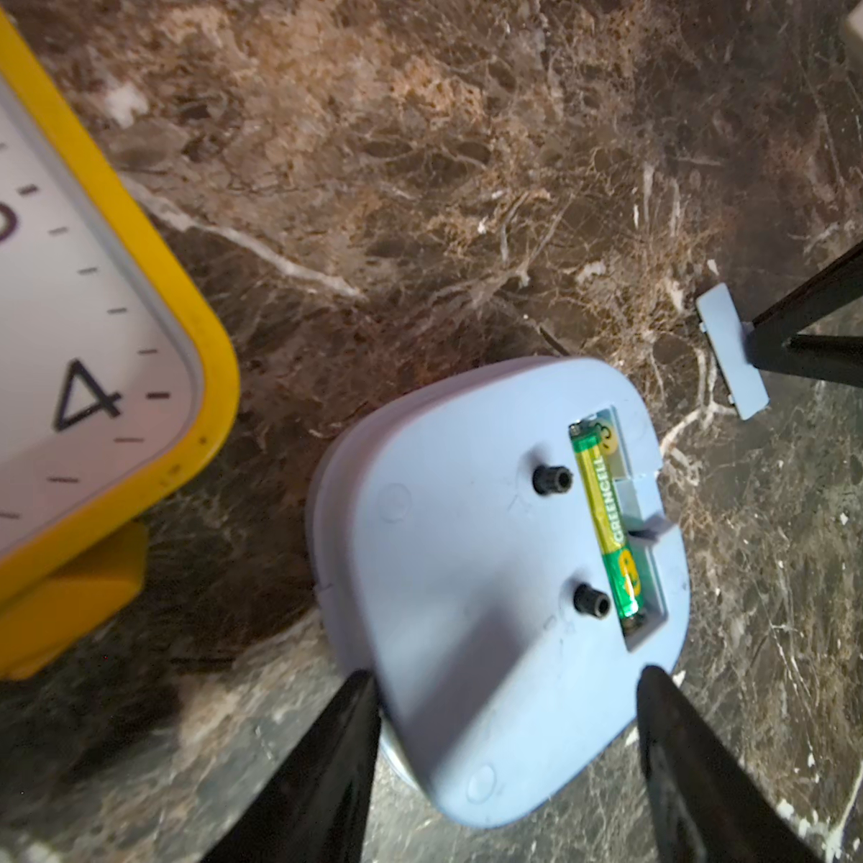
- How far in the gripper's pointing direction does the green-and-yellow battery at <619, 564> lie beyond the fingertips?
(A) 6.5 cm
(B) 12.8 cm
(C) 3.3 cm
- C
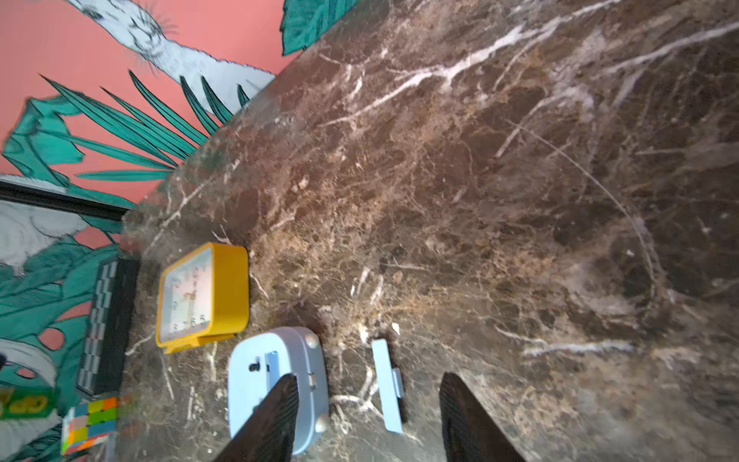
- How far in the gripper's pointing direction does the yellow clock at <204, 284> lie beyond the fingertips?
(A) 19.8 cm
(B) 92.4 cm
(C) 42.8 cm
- A
